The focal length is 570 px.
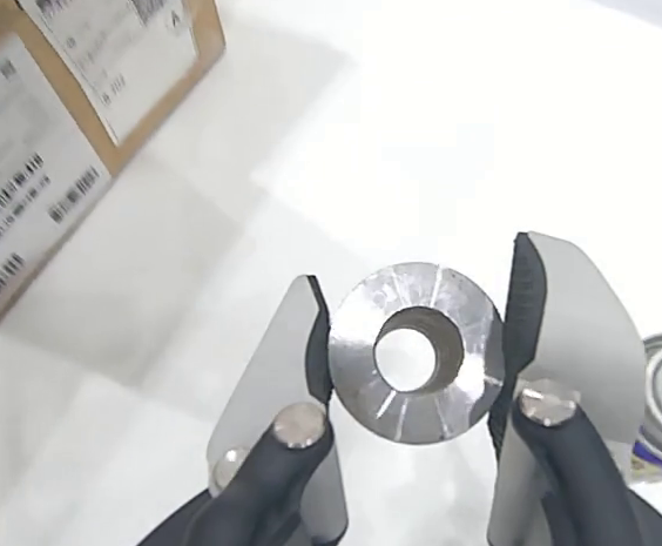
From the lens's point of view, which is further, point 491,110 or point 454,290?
point 491,110

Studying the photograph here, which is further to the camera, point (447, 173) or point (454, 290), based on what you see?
point (447, 173)

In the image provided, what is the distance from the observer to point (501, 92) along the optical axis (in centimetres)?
33.0

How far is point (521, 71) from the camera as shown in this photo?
1.102 ft

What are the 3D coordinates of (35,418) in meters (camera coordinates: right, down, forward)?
(-0.130, 0.066, 0.278)

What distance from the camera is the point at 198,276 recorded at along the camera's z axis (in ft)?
0.981

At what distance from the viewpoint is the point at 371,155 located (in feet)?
1.050

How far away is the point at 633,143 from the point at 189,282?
25.8cm

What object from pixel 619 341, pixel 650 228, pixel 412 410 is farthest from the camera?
pixel 650 228

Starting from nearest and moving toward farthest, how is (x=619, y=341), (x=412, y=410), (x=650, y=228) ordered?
1. (x=619, y=341)
2. (x=412, y=410)
3. (x=650, y=228)

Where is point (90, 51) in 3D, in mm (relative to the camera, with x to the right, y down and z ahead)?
(-108, -97, 269)

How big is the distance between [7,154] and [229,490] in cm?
23.0

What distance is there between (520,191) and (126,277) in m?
0.208

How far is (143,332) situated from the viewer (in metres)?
0.290

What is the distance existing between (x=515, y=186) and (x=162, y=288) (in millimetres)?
190

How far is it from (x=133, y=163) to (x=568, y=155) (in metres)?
0.242

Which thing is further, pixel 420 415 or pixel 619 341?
pixel 420 415

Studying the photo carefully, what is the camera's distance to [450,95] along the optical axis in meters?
0.332

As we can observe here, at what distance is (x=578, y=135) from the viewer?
1.029ft

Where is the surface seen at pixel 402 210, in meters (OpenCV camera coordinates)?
(0.035, -0.029, 0.304)

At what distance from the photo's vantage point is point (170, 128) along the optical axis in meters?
0.337

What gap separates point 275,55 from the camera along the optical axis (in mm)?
354

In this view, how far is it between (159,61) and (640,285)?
0.276 meters
